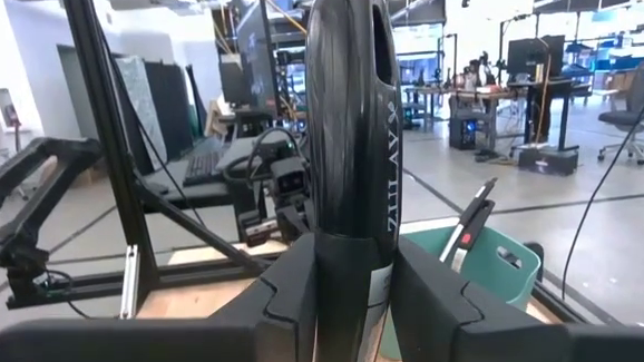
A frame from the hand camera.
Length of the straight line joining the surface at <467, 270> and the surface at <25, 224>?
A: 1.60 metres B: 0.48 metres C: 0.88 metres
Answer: C
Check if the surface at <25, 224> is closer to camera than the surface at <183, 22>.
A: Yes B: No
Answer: A
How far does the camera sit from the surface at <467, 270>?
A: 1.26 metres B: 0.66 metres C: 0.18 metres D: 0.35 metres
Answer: B
